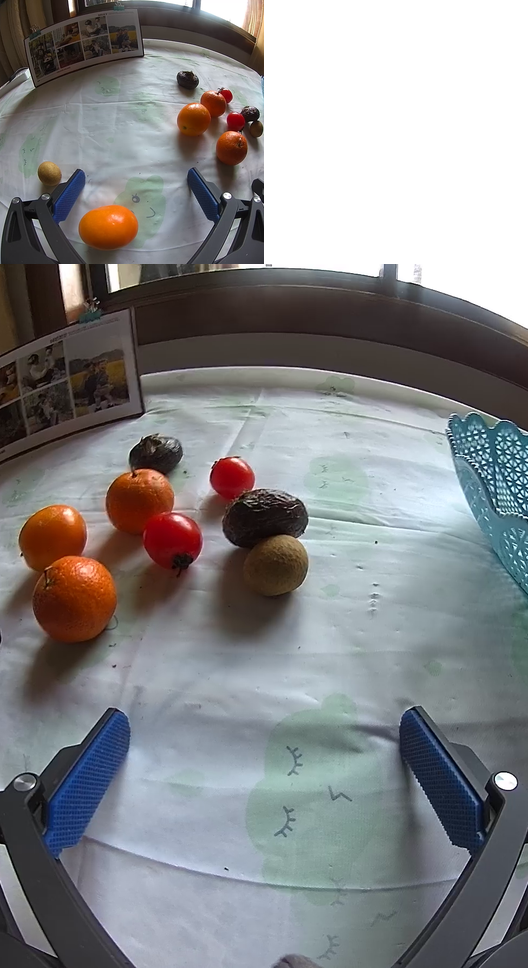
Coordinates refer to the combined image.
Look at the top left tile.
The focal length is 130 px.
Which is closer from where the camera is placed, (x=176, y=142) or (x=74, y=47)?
(x=176, y=142)

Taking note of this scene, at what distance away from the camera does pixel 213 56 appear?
0.314 metres

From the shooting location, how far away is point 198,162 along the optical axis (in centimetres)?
11.7

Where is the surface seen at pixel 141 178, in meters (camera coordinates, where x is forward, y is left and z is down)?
(0.110, -0.009, 0.043)

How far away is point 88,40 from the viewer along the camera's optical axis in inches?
8.72

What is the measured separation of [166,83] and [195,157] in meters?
0.140

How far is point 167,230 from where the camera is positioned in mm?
80

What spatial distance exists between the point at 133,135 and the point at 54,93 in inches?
7.34

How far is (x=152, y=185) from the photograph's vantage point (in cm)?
10.6

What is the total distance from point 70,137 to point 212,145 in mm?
174

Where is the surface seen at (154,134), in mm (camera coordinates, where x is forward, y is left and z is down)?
(140, -25, 3)

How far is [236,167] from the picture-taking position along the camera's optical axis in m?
0.107

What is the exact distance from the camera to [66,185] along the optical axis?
81 mm

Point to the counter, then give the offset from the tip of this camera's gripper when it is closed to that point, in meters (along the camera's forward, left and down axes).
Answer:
[117,114], offset (0.031, 0.023, -0.061)

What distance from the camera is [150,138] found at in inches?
5.40

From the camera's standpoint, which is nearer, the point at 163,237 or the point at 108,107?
the point at 163,237

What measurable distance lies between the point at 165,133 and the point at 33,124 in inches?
8.00

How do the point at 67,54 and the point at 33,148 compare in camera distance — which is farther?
the point at 67,54
